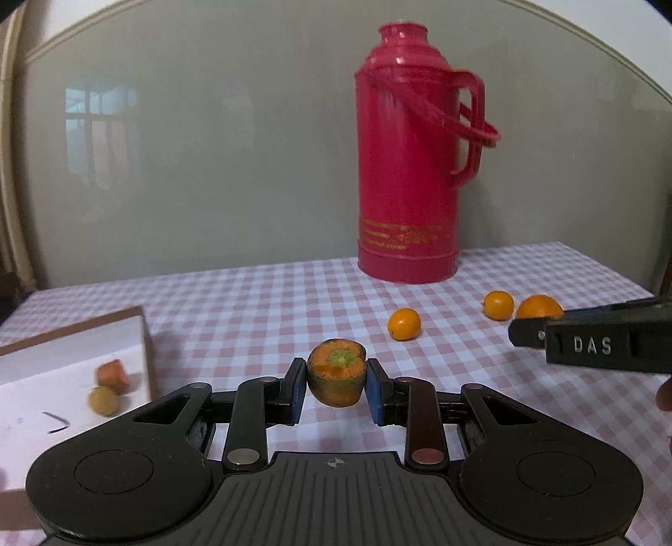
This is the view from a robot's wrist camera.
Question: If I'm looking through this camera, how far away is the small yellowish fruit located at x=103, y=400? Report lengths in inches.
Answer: 7.6

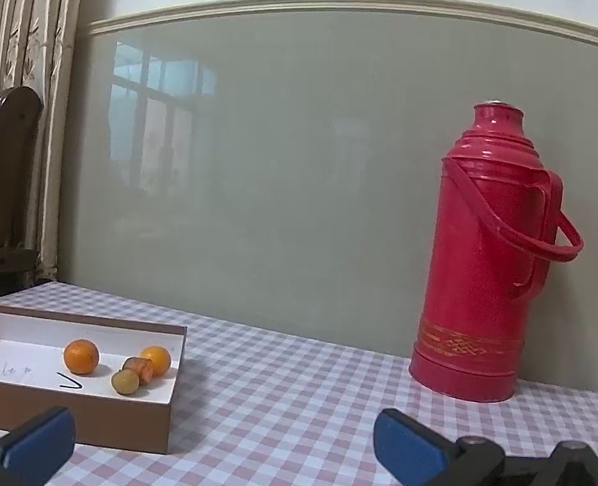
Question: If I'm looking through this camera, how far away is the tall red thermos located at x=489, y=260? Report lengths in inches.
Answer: 20.4

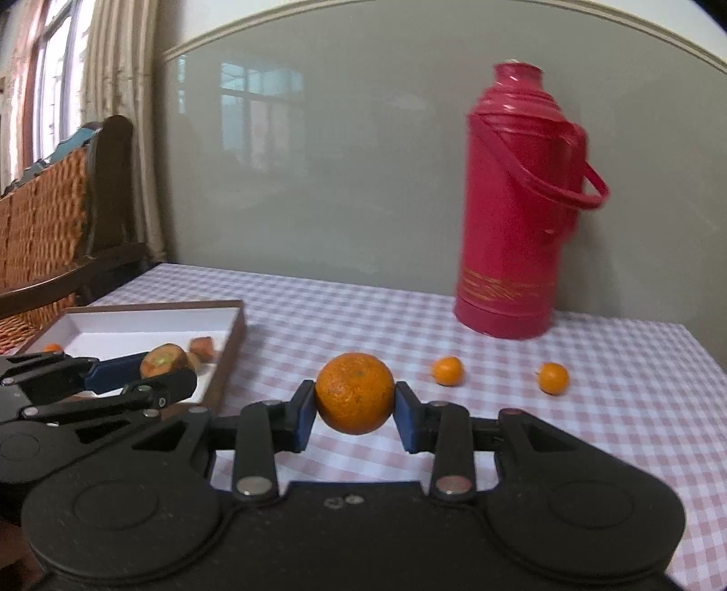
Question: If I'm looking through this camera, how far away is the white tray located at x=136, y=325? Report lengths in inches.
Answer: 16.8

